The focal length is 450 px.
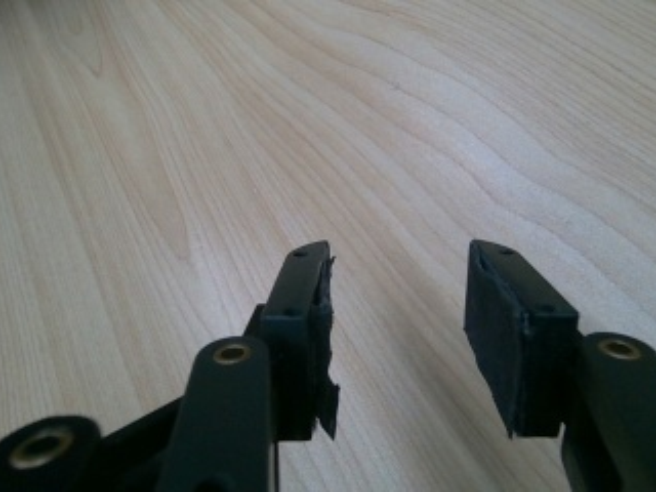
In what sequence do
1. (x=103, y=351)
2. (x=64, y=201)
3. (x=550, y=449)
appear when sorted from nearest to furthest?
(x=550, y=449) < (x=103, y=351) < (x=64, y=201)

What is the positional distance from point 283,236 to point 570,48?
0.14 m

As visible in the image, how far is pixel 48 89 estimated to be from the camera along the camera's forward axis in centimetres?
25.9

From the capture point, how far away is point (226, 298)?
0.17m

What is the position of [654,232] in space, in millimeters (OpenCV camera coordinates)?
(105, -4, 134)

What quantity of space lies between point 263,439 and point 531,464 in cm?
10.0

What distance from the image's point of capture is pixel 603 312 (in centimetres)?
12.9

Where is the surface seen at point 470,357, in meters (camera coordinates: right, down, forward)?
(0.045, 0.035, 0.135)

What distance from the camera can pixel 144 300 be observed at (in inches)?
7.09

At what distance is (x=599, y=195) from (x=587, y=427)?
0.11m

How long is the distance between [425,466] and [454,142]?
0.11 metres

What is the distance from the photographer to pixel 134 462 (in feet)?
0.20

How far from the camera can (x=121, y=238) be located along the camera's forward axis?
0.647 feet

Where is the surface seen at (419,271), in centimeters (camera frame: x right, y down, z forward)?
(3.2, 0.9, 15.2)

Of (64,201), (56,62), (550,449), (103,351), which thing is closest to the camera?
(550,449)

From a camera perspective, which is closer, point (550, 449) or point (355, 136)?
point (550, 449)

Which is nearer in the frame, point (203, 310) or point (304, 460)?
point (304, 460)

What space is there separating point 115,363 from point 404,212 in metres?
0.12

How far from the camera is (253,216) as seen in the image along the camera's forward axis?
18.1 centimetres

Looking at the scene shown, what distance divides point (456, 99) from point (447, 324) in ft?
0.30

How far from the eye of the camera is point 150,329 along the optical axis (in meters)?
0.17

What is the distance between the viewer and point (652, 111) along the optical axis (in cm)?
15.0

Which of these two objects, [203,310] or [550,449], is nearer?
[550,449]
